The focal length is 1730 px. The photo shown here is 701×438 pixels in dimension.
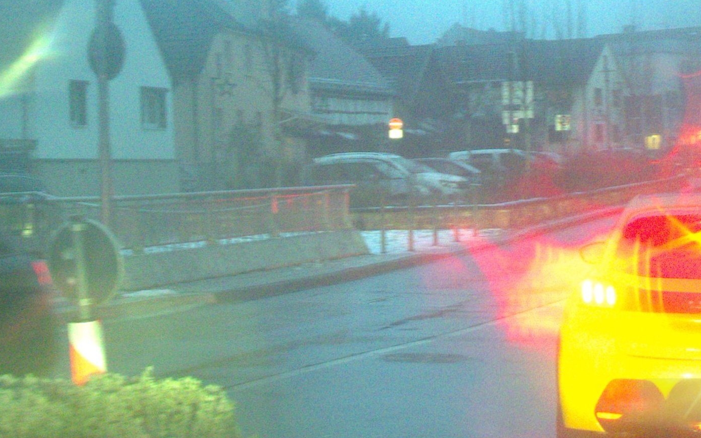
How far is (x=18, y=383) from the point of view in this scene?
8.35 meters

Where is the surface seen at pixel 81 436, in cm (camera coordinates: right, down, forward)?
(-127, 102, 823)

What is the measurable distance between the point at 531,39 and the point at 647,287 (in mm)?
33859

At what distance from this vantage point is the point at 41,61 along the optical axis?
4801 centimetres

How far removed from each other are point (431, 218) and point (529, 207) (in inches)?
78.8

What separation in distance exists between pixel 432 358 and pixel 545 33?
28807 mm

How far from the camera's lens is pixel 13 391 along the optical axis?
8.31 metres

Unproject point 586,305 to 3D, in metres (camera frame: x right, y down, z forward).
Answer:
(1.17, 0.43, 8.58)

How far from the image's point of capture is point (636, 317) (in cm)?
841

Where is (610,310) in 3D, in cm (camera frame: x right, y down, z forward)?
(128, 45, 847)

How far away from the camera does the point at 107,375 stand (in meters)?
8.42

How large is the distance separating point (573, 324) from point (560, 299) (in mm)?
139

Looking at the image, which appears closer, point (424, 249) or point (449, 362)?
point (449, 362)

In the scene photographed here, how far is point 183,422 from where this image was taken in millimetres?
8008

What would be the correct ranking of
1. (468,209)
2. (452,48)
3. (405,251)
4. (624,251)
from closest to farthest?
(624,251), (405,251), (468,209), (452,48)

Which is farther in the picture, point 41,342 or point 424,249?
point 424,249

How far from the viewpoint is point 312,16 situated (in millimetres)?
37490

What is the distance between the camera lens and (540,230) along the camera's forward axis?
34.4m

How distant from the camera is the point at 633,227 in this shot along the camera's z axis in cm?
880

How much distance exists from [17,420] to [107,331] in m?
0.77

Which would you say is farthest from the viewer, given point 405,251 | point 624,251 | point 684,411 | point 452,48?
point 452,48

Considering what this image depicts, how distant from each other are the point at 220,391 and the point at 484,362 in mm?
5796

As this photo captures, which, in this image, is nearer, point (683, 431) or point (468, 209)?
point (683, 431)
